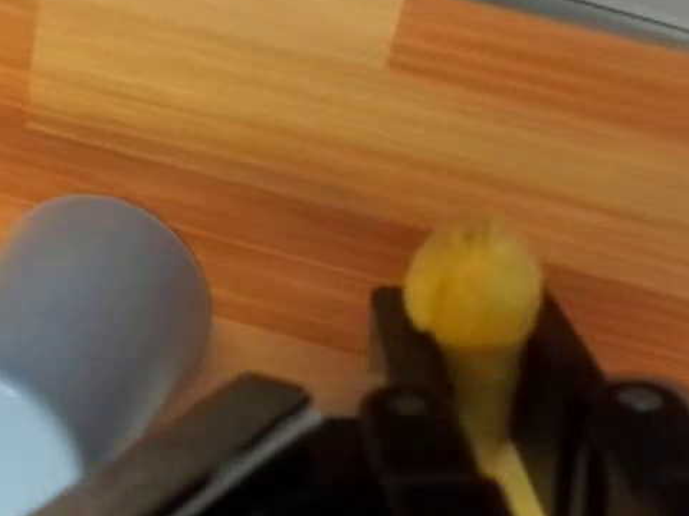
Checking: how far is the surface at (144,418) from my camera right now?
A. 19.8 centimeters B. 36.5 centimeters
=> A. 19.8 centimeters
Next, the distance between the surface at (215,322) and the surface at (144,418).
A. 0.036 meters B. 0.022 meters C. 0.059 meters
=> A. 0.036 meters
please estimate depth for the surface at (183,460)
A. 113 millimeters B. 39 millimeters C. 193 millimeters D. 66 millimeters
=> A. 113 millimeters
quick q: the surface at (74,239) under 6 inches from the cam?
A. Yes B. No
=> B. No
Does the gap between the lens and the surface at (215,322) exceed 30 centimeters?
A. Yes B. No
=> B. No
